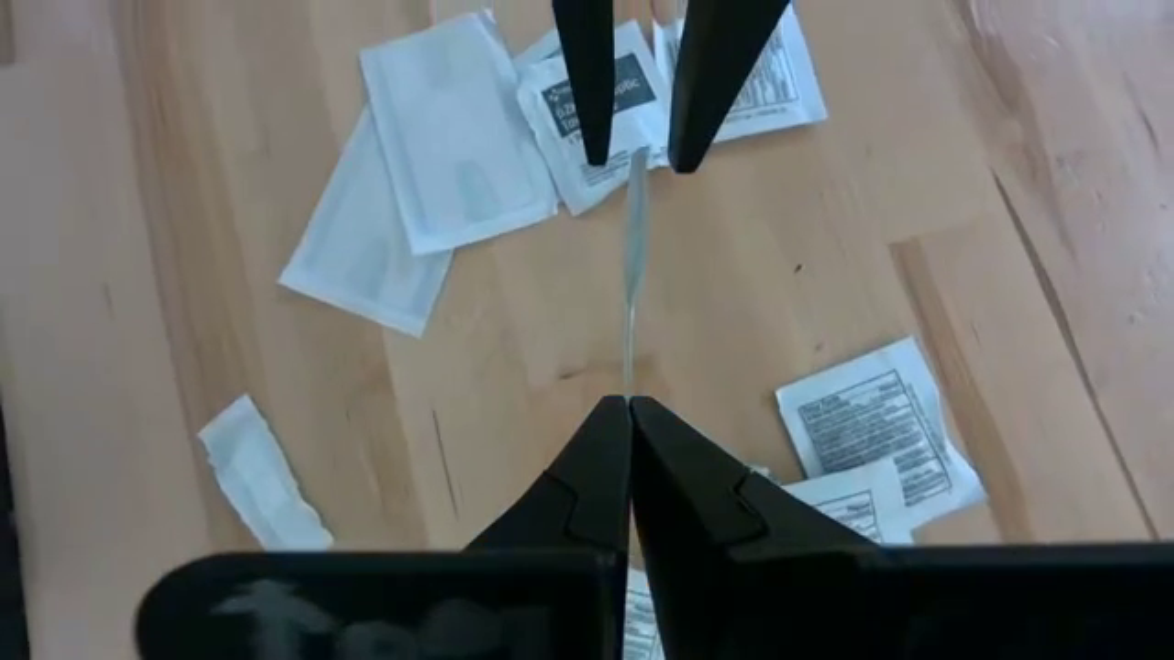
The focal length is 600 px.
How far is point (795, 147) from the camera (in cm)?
21.1
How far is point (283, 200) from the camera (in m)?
0.22
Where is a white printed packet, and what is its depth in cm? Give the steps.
Pixel: (254, 477)
Edges: (230, 503), (289, 469)
Size in pixels = sqrt((289 - 230)^2 + (503 - 469)^2) = 68 px
Real size ≈ 2.3 cm
Depth = focal length * real size / size in pixels = 600 * 2.3 / 68 = 20.3 cm
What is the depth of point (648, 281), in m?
0.21
